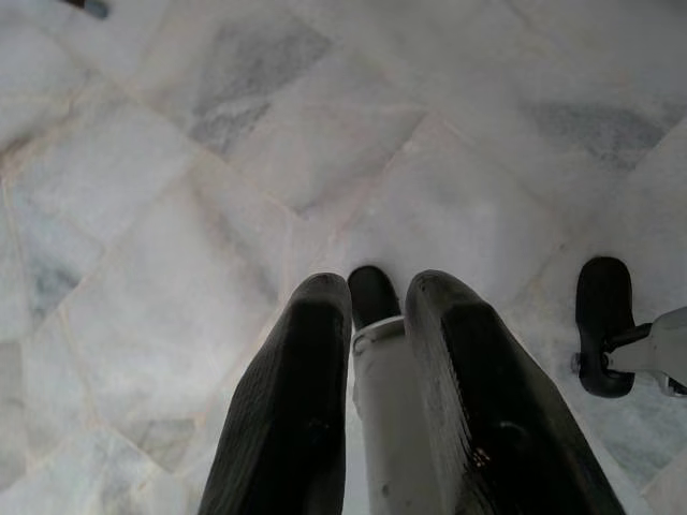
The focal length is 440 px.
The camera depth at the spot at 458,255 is 66.3 centimeters.
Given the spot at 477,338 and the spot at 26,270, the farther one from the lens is the spot at 26,270.
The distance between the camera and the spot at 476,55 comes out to 65.8 centimeters.
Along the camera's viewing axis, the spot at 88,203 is 72.6 centimeters out.
